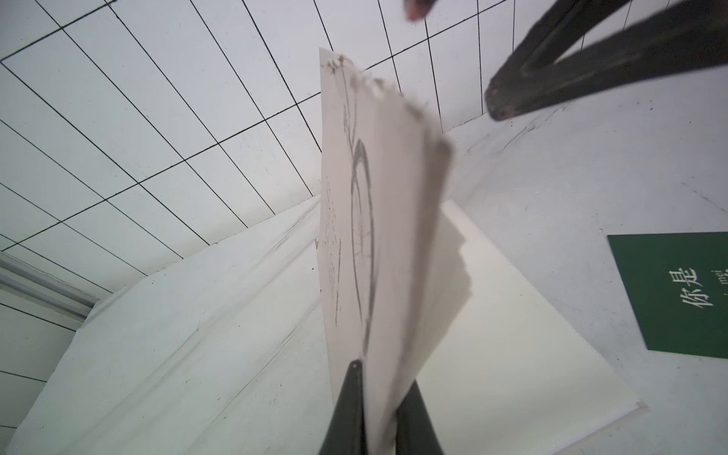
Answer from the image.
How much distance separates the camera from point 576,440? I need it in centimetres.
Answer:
approx. 16 centimetres
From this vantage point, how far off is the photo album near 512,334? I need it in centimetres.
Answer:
approx. 21 centimetres
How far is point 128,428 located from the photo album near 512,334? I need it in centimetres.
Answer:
approx. 40 centimetres
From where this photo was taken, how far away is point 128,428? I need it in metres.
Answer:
approx. 0.27 metres
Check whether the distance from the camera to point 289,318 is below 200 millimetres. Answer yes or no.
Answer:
no
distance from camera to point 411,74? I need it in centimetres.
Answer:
approx. 40 centimetres
